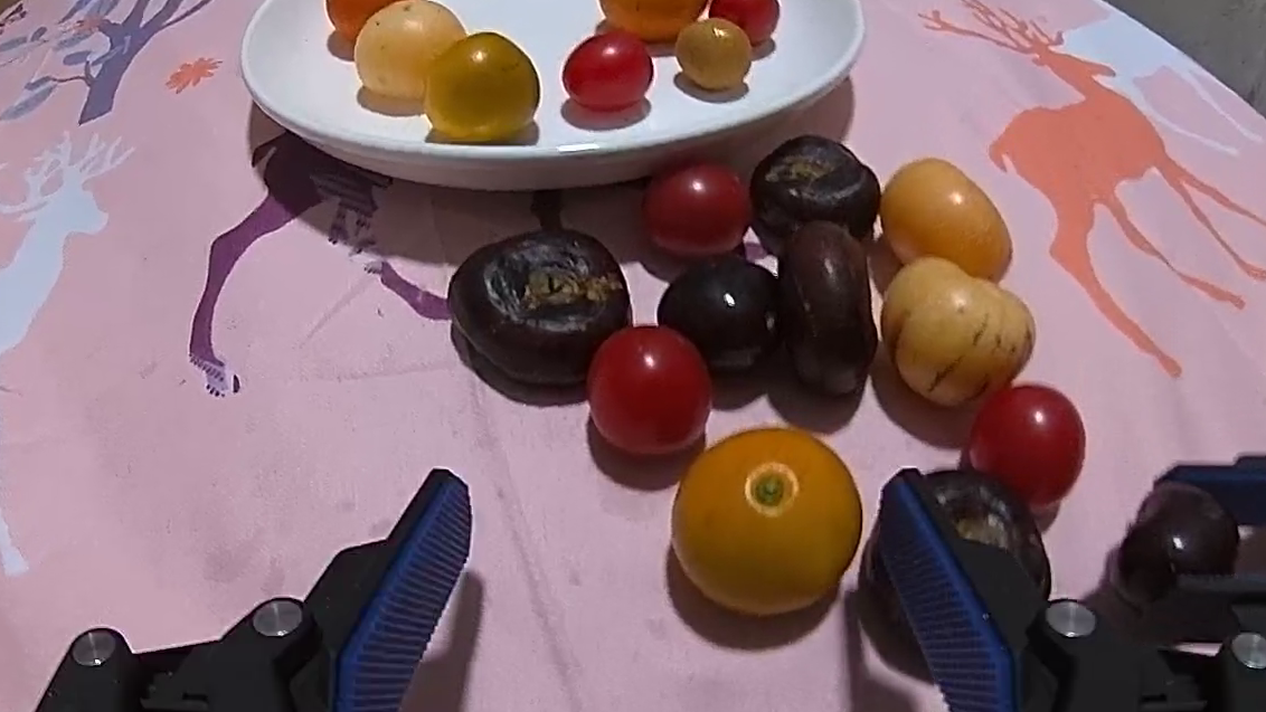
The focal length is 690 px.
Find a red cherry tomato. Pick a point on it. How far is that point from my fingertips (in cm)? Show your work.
Where the fingertips would meet: pixel (672, 486), depth ~ 13.1 cm
Red cherry tomato: pixel (649, 385), depth ~ 14.5 cm
Forward = object depth - fingertip depth = 14.5 - 13.1 = 1.4 cm
Right of the fingertips ~ -0.5 cm
Down from the fingertips ~ -1.8 cm
Straight-line distance = sqrt(forward**2 + right**2 + down**2) = sqrt(1.4**2 + (-0.5)**2 + (-1.8)**2) = 2.3 cm
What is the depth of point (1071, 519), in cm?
15.0
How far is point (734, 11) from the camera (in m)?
0.262
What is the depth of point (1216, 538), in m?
0.106
